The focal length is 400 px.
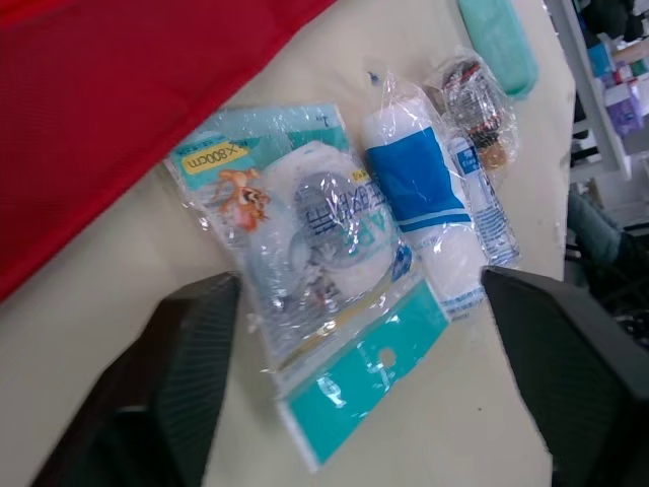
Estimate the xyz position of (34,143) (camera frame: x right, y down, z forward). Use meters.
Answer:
(-0.061, -0.021, 0.082)

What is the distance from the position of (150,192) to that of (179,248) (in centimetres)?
1.6

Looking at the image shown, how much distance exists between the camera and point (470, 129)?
8.65 inches

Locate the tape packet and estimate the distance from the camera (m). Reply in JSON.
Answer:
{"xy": [315, 264], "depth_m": 0.119}

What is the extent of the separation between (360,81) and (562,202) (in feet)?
1.023

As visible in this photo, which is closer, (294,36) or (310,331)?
(310,331)

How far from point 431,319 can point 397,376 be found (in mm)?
32

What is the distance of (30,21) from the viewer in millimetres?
86

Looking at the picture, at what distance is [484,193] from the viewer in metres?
0.190

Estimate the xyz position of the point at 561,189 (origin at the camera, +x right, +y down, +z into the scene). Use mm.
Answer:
(244, -57, 409)

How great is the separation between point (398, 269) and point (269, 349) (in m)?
0.061

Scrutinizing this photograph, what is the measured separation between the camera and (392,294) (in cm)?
14.3

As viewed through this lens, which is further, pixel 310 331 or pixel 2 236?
pixel 310 331

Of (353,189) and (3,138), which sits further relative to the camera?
(353,189)

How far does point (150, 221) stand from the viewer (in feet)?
0.327

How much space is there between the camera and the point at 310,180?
123mm

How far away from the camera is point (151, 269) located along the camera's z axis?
0.098 metres

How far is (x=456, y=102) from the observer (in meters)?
0.214
